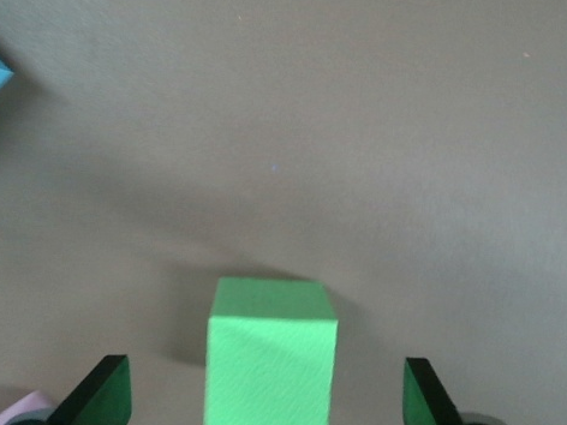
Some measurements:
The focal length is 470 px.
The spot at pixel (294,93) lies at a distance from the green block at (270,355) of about 14 centimetres.
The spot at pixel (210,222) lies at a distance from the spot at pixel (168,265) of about 4 centimetres.
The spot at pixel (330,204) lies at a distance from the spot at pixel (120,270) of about 13 centimetres.
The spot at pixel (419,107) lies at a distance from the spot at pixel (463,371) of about 17 centimetres.
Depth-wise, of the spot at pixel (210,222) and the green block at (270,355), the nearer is the green block at (270,355).
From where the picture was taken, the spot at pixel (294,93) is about 26 centimetres away.
